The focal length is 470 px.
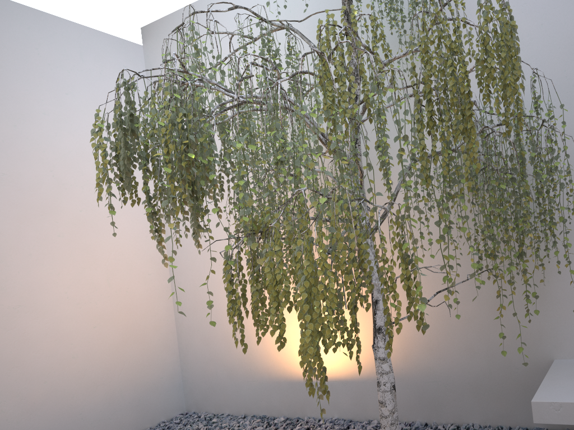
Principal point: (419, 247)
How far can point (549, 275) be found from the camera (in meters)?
2.76

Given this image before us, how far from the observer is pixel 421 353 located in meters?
3.14

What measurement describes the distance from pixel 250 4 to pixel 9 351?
289 centimetres

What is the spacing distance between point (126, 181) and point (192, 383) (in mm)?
2756

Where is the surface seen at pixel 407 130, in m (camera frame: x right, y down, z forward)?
(-0.09, -0.76, 3.09)

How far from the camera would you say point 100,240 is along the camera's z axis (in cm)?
362

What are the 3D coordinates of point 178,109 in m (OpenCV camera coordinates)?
(-0.95, -0.53, 1.83)

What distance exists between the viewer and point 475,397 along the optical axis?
299 cm

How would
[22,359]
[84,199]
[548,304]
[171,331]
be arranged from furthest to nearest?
[171,331], [84,199], [22,359], [548,304]

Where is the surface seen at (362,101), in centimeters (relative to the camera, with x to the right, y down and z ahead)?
(-28, -68, 218)

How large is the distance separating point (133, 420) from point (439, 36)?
3.69 metres

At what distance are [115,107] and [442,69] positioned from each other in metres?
1.30

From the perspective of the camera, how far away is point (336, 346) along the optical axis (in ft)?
5.64

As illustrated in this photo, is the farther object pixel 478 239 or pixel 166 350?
pixel 166 350

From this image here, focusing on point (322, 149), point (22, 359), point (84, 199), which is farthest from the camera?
point (84, 199)

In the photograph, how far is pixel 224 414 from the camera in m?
3.92

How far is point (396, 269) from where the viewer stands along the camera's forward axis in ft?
10.4

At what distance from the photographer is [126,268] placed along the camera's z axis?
12.4 ft

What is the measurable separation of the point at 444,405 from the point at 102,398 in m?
2.56

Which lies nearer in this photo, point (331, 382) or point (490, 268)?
point (490, 268)

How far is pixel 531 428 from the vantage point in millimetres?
2855

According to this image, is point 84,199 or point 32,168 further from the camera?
point 84,199

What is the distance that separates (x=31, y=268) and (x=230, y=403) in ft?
5.68
